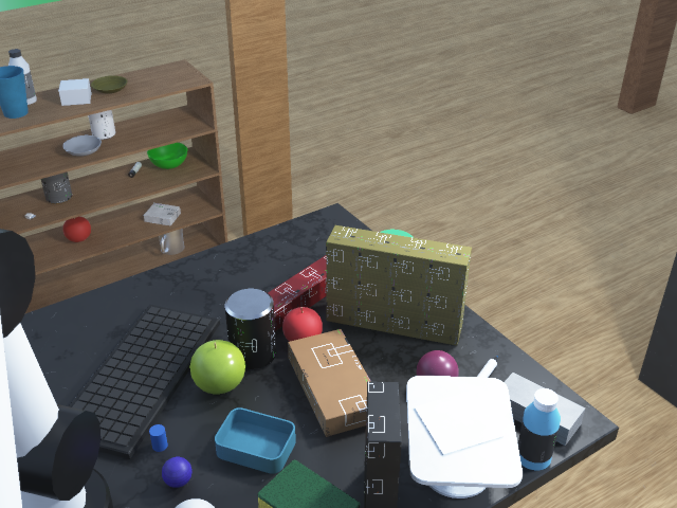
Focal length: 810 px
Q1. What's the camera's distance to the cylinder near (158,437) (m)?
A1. 1.12 m.

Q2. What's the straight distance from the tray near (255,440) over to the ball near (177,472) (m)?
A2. 0.13 m.

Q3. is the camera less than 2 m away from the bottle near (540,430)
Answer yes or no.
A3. Yes.

